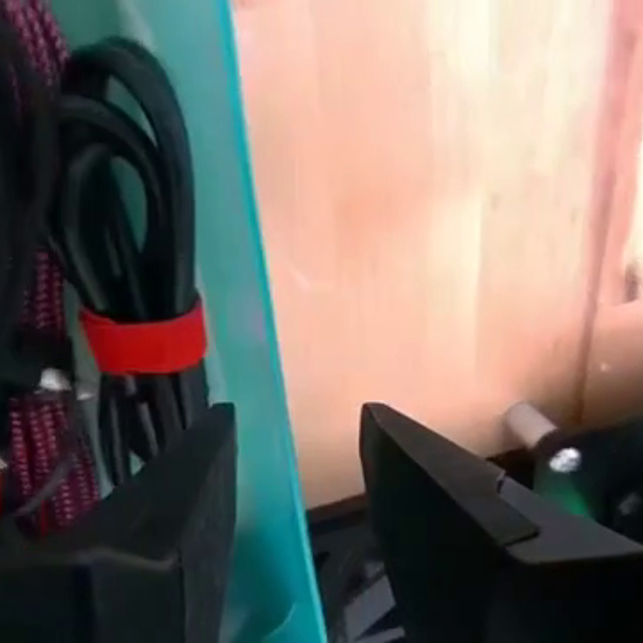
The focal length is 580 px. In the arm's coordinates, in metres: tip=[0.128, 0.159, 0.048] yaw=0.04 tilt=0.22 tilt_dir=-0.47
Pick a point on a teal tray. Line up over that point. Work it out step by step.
Teal tray: pixel (252, 268)
Where the gripper would land: (253, 306)
Offset right in the image ≈ -0.001 m
Offset up in the image ≈ 0.011 m
Image right, in the arm's axes = (cos(yaw), sin(yaw)) = (cos(0.04), sin(0.04)) = (0.999, 0.040)
Image up, in the arm's axes = (-sin(yaw), cos(yaw)) = (-0.040, 0.999)
Move = offset right * image right + offset up * image up = -0.001 * (0.999, 0.040) + 0.011 * (-0.040, 0.999) = (-0.001, 0.011) m
Target = tip + move = (0.128, 0.159) + (-0.001, 0.011) = (0.127, 0.170) m
Distance to move = sqrt((-0.001)^2 + 0.011^2) = 0.011 m
Lined up before moving (within 0.02 m)? 0.011 < 0.02, so yes
